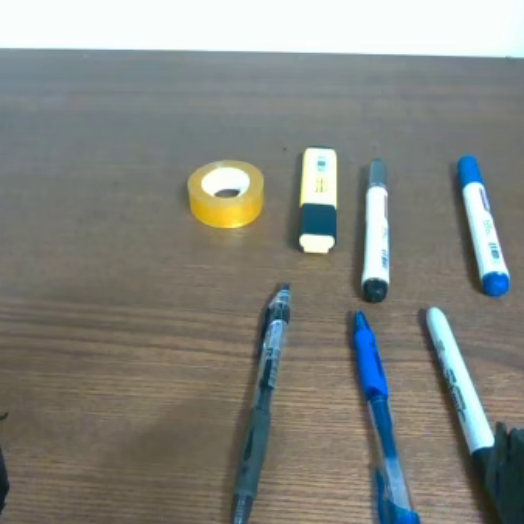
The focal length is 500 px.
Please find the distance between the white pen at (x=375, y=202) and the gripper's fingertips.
The gap is 10.8in.
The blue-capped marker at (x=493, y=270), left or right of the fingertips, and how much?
It comes to 5.6in right.
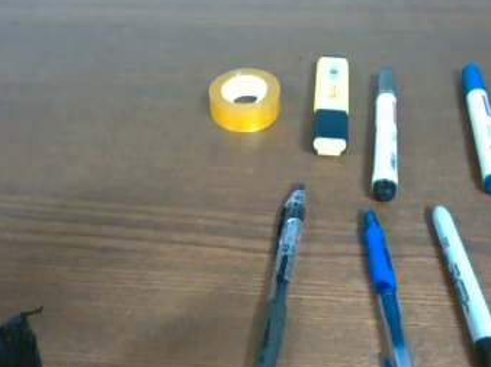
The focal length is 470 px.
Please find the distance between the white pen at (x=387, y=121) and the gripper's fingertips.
The gap is 10.2in.
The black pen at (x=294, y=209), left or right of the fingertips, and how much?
It comes to 0.5in right.
